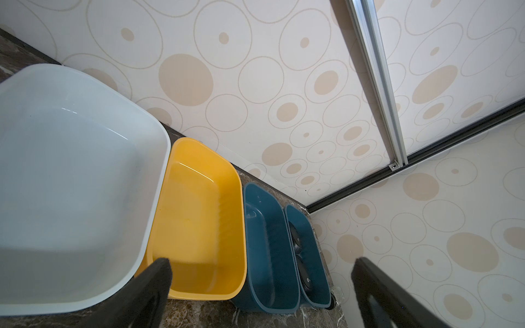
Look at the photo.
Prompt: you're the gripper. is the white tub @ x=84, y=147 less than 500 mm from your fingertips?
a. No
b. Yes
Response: b. Yes

